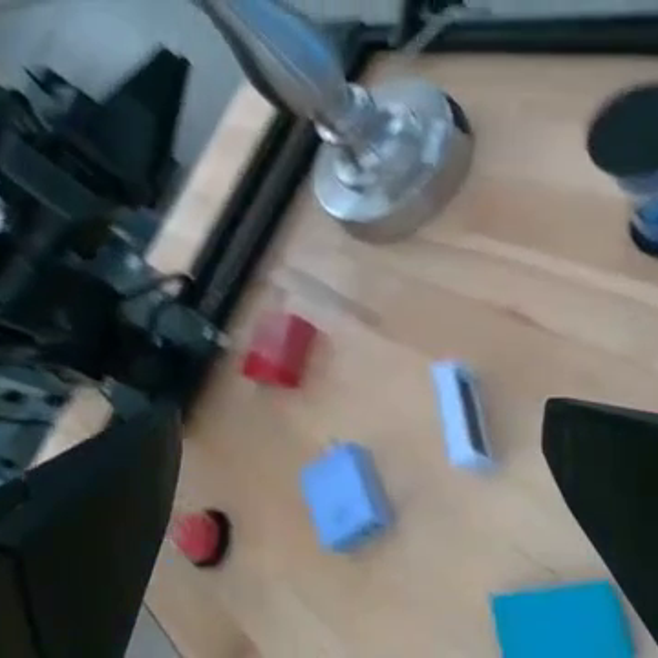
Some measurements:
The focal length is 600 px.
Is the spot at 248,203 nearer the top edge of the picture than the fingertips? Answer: Yes.
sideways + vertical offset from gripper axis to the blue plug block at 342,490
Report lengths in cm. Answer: Move 0.7 centimetres right and 17.8 centimetres down.
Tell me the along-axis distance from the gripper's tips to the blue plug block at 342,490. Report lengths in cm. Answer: Looks like 22.6 centimetres.
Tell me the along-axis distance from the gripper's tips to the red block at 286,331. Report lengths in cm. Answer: Looks like 34.4 centimetres.
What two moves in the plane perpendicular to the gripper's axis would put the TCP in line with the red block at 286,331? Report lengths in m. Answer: Move the gripper 0.034 metres left and 0.114 metres down.
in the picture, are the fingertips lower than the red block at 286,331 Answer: Yes.
